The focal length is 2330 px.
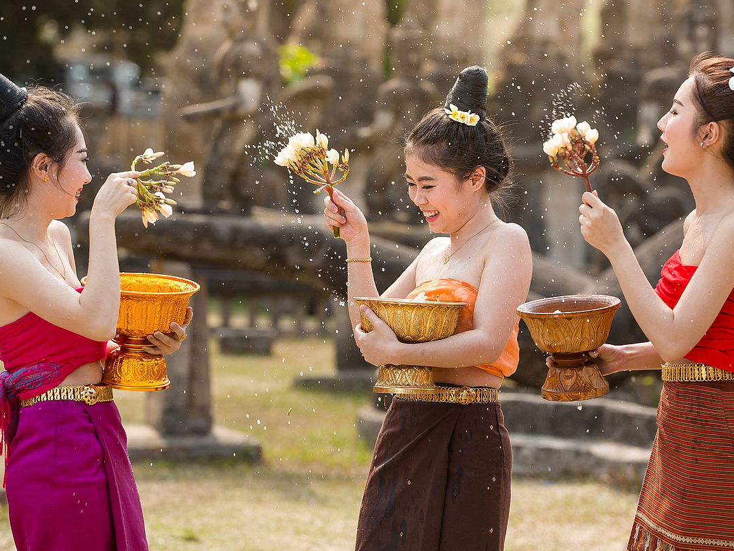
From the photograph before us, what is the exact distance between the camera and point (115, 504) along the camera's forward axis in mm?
6350

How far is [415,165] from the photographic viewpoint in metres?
6.60

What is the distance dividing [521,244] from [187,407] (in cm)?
959

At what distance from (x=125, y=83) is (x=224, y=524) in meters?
48.3

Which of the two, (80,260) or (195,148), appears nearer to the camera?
(80,260)

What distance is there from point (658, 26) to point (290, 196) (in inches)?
373

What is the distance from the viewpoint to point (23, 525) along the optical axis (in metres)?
6.25

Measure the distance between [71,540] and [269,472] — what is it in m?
9.10

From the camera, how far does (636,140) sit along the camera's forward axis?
30.9 m

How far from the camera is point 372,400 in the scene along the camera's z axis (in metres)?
17.6

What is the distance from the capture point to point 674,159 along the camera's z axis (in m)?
6.42

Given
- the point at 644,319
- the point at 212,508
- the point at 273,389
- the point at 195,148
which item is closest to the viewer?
the point at 644,319

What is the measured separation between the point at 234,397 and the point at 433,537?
14.6 meters

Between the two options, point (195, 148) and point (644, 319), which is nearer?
point (644, 319)

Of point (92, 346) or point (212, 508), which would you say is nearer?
point (92, 346)

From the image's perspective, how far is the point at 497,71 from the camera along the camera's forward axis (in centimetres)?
3224

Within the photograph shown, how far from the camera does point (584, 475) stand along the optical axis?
1499 centimetres

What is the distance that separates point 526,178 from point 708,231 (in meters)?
24.9

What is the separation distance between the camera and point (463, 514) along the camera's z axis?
6.28 m

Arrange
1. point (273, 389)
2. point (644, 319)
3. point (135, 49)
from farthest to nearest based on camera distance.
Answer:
point (135, 49)
point (273, 389)
point (644, 319)

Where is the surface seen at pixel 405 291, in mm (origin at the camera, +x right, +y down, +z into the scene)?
(114, 48, 6906)

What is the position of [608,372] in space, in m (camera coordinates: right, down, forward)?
(0.70, 0.28, 6.70)

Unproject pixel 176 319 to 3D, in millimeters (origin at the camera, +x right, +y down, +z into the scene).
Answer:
(-552, 126, 6744)
